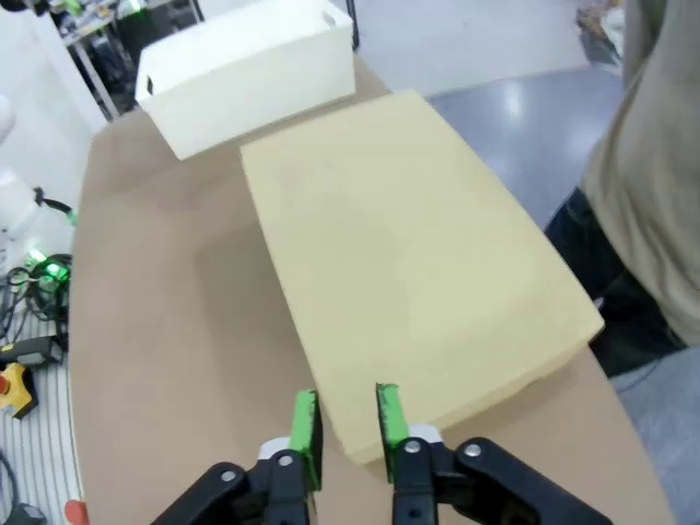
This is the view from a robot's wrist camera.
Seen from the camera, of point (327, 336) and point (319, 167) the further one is point (319, 167).
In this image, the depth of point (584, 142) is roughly 184 centimetres.
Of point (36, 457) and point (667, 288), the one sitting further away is point (36, 457).
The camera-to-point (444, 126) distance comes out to 39 centimetres.
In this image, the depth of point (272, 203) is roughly 36 centimetres.
